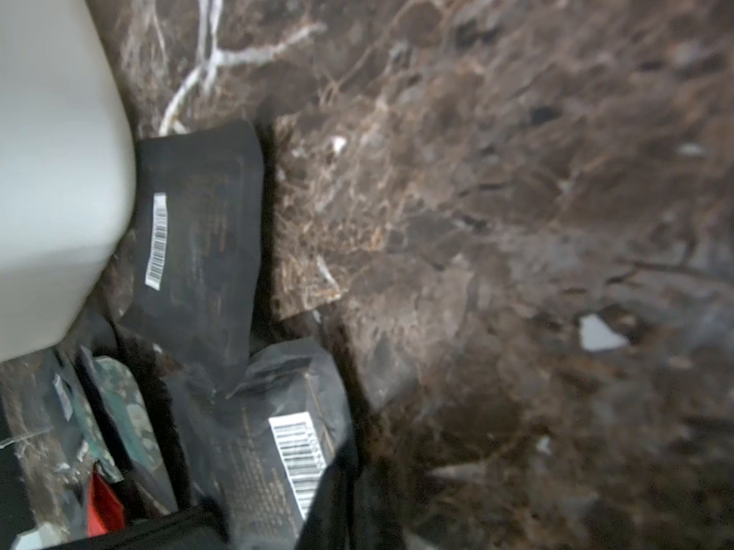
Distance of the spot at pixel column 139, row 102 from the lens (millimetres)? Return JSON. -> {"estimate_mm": 133}
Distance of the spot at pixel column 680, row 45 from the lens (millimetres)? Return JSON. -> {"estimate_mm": 52}
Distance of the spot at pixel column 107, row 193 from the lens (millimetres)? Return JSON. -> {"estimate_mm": 125}
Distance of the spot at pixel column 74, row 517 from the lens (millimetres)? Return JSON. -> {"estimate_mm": 288}
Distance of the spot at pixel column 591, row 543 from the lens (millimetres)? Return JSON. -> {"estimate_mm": 66}
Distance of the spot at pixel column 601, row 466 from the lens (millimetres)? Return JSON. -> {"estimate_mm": 64}
